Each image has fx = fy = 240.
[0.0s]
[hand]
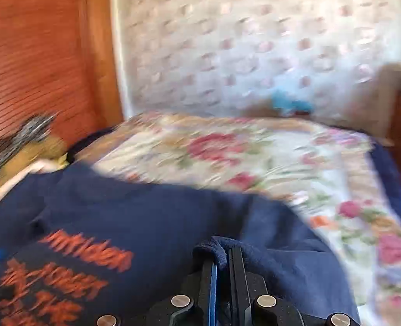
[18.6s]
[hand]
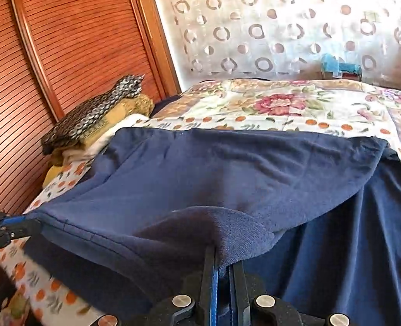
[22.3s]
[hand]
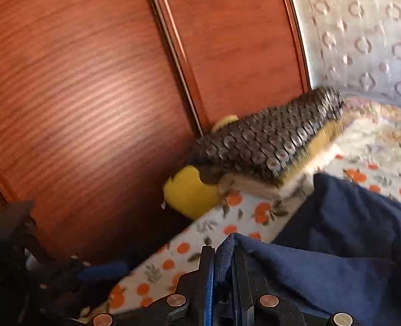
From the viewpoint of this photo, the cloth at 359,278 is 0.15 metres away.
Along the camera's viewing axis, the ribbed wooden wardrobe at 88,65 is 0.63 metres out.
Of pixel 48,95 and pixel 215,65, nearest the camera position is pixel 48,95.
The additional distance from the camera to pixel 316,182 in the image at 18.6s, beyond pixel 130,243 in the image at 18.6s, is 0.07 metres.
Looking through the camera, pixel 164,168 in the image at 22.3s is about 0.86 metres away.
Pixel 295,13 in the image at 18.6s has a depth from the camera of 1.52 metres.
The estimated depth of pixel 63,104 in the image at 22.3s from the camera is 0.61 metres.
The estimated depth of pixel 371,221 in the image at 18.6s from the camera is 0.17 metres.
